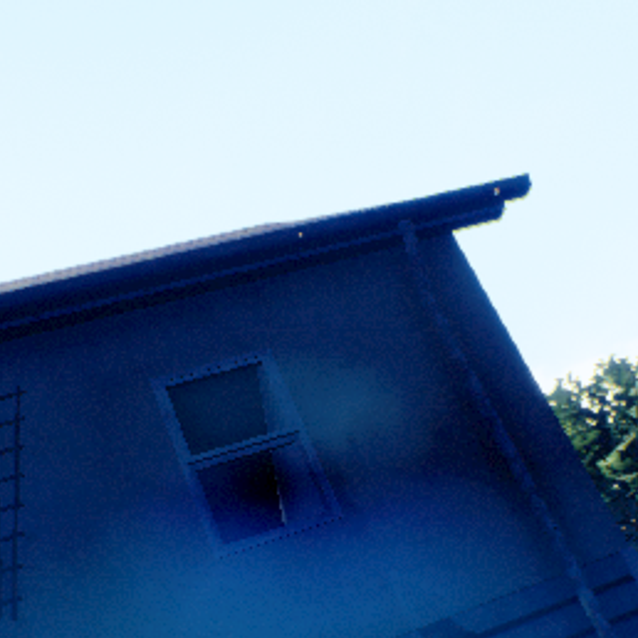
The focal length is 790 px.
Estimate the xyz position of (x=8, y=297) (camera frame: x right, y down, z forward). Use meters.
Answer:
(-2.35, -0.14, 6.05)

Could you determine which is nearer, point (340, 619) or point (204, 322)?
point (340, 619)

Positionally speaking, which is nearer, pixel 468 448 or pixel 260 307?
pixel 468 448

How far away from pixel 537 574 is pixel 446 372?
1858 millimetres

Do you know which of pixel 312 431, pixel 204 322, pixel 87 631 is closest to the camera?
pixel 87 631

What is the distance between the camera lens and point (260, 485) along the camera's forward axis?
601 inches

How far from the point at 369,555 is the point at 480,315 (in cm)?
253

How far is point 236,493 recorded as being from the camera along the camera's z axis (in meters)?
15.1

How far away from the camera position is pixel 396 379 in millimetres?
6689

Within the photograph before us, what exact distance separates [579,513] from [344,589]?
6.73 feet

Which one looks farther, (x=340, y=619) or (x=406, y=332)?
(x=406, y=332)

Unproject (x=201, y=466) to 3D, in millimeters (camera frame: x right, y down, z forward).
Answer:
(-911, 1133, 5998)

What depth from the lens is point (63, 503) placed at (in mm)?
5613

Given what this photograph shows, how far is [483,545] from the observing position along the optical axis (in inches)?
234

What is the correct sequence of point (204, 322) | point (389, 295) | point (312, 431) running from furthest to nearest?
point (389, 295) > point (204, 322) > point (312, 431)

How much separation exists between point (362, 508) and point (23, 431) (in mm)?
2654

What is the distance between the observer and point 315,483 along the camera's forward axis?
6.06 m

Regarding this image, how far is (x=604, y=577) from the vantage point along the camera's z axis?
5.93m

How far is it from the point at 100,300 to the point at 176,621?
8.80ft

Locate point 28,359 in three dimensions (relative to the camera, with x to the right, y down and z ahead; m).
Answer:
(-2.31, 0.33, 6.26)

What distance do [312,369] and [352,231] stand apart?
1259 millimetres

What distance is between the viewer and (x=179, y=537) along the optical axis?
559cm

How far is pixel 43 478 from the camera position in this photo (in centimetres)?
570
